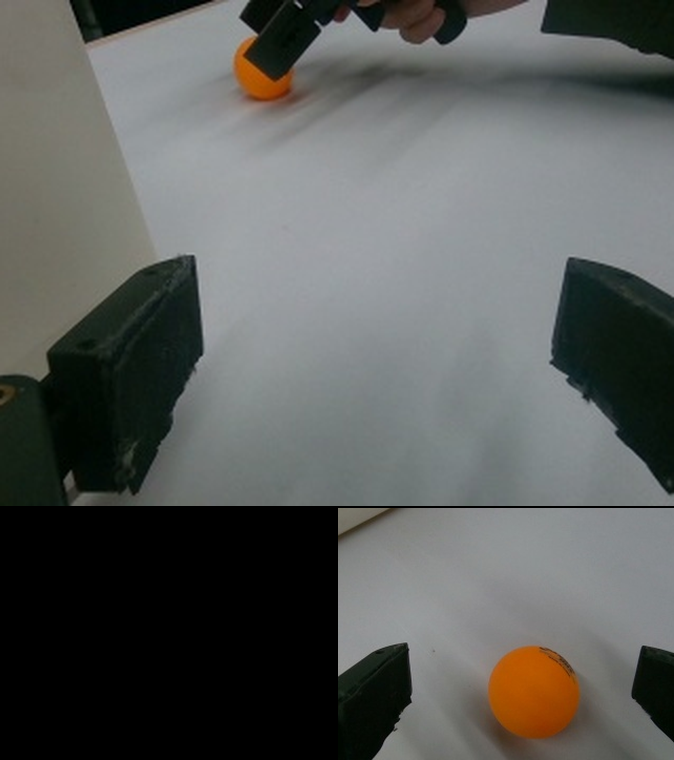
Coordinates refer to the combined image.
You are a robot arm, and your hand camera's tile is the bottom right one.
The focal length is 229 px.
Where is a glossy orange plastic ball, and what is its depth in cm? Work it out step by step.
Position in the image: (534, 692)
Opposite edges: (534, 646), (534, 738)
Size in pixels = 738 − 646 = 92 px
Real size ≈ 3.9 cm
Distance from the camera = focal length × real size / size in pixels = 229 × 3.9 / 92 = 9.7 cm
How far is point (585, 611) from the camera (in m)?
0.147
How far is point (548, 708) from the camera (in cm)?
8.9
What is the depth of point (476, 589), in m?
0.158
